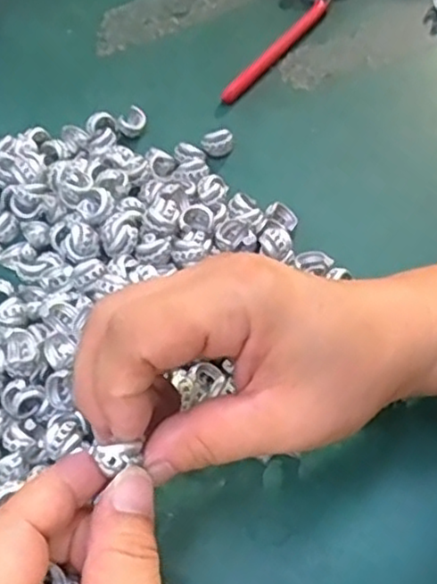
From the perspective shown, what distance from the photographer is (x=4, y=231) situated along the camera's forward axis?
1.172 ft

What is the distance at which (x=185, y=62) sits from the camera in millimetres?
424

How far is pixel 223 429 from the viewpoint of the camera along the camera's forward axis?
216 mm

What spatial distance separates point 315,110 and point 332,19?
0.273 ft

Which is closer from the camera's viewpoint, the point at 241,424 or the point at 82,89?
the point at 241,424

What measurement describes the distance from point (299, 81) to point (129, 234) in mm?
159

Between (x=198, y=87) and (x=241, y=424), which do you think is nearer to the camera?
(x=241, y=424)

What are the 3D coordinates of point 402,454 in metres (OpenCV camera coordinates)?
(0.079, 0.070, 0.285)

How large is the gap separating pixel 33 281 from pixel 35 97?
142mm

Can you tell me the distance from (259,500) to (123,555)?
99mm

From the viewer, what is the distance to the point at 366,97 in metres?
0.394

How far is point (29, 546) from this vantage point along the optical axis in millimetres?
186

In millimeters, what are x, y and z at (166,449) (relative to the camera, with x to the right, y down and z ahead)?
(-17, 51, 217)

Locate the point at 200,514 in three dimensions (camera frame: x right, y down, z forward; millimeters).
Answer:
(-8, 92, 278)

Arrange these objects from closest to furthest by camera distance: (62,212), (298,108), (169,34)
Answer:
1. (62,212)
2. (298,108)
3. (169,34)

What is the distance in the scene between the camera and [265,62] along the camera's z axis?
0.414 metres

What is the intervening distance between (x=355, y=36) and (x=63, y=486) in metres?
0.340

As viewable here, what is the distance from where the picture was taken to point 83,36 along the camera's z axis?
0.446 meters

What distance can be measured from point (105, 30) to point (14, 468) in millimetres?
296

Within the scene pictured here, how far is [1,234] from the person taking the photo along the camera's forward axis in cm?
35.7

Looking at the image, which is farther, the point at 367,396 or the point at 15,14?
the point at 15,14

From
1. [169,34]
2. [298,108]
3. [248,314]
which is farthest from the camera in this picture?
[169,34]

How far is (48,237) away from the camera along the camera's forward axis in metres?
0.348
